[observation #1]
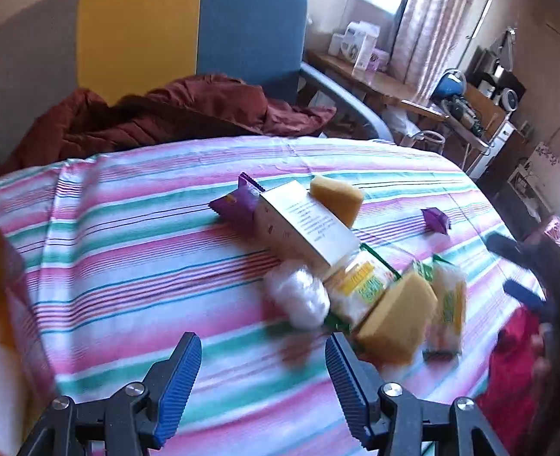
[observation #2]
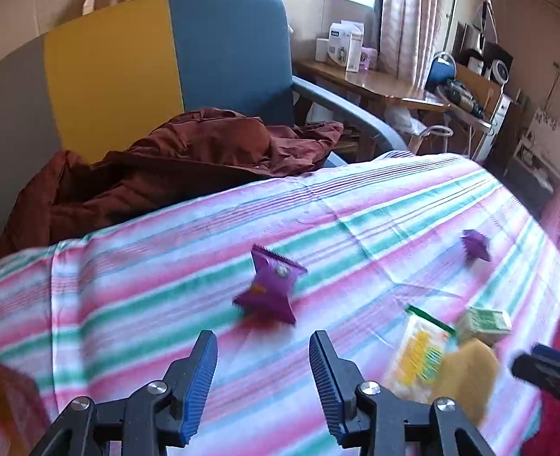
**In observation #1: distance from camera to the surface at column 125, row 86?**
I'd estimate 63.3 centimetres.

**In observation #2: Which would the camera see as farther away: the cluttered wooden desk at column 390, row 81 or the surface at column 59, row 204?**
the cluttered wooden desk at column 390, row 81

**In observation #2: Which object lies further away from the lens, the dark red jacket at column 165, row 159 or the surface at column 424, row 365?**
That would be the dark red jacket at column 165, row 159.

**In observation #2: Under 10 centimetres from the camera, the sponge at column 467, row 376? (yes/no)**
no

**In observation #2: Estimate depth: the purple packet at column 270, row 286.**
The camera is 21.8 centimetres from the purple packet at column 270, row 286.

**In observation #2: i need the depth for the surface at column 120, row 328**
19.7 centimetres or so.

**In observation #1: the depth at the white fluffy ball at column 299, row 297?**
It's about 20.5 centimetres away.

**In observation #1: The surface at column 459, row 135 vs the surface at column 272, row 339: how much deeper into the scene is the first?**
Estimated 128.4 centimetres.

